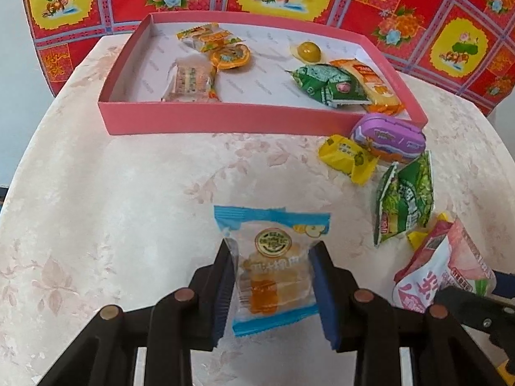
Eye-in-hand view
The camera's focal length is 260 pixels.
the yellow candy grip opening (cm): 2.5
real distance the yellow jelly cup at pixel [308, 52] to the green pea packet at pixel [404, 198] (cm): 19.5
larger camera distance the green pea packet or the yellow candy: yellow candy
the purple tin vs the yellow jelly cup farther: yellow jelly cup
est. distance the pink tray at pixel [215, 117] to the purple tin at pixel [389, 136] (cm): 12.3
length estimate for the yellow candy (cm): 4.4
